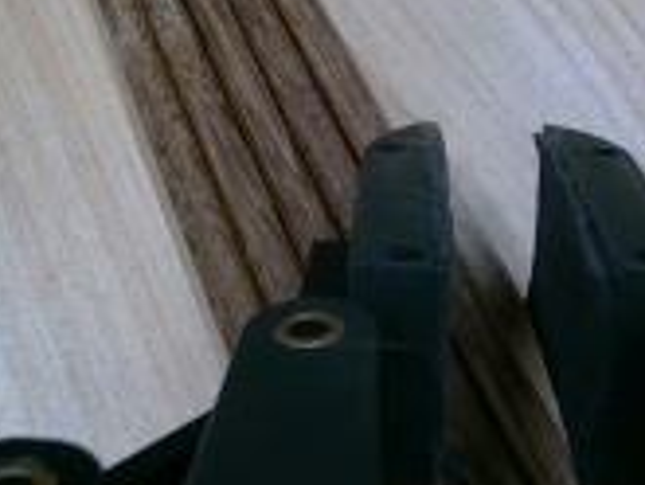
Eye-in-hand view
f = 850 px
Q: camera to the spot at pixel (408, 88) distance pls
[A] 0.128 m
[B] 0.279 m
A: A
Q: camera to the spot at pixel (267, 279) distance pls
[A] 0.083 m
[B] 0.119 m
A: B
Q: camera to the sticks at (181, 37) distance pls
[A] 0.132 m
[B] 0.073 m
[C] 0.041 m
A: A
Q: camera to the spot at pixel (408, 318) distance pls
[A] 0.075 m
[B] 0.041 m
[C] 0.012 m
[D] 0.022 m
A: A
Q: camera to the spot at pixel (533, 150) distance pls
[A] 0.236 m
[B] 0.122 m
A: B
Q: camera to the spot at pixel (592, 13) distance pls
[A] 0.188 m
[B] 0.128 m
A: B
